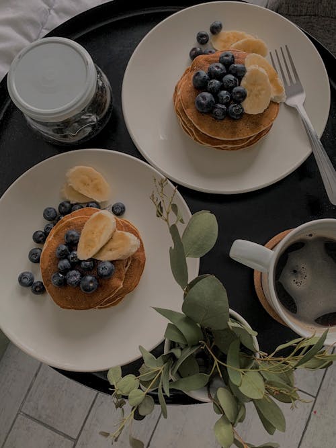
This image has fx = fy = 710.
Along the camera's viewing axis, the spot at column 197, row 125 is 0.709 meters out.
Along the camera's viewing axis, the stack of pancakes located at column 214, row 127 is 0.709 meters out.
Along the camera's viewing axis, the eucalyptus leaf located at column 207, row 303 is 0.521 meters out.
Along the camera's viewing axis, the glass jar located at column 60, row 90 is 0.688 meters out.
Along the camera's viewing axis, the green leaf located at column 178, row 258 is 0.525 meters out.
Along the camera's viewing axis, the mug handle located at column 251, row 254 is 0.631 meters out.
